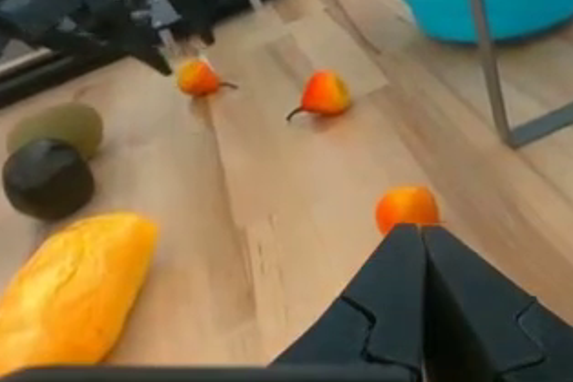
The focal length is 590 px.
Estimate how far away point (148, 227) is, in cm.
32.9
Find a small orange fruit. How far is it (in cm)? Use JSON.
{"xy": [406, 207], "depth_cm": 28.0}
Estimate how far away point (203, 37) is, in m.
0.524
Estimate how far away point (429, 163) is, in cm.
34.9
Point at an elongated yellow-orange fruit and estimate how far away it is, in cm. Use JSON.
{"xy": [70, 295], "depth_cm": 26.9}
